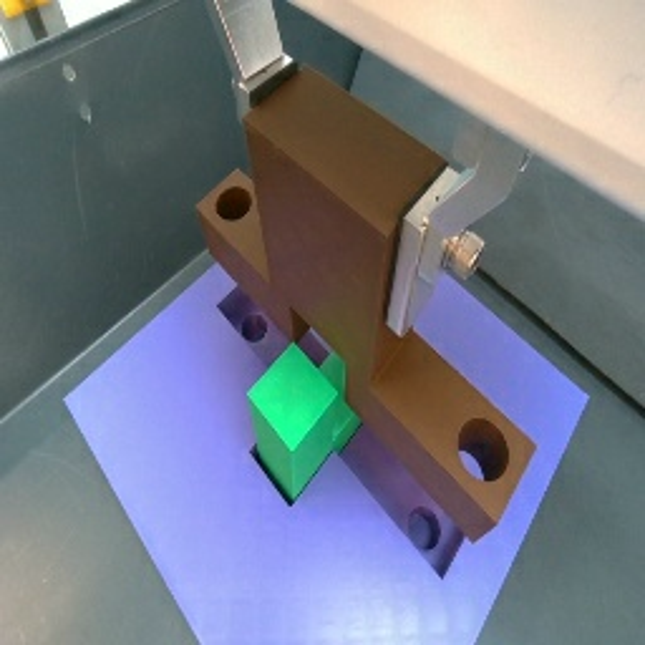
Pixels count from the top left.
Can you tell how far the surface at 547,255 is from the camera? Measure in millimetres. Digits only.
322
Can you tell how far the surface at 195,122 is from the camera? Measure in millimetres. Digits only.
316
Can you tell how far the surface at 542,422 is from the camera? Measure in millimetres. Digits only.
236
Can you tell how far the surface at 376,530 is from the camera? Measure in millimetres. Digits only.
207
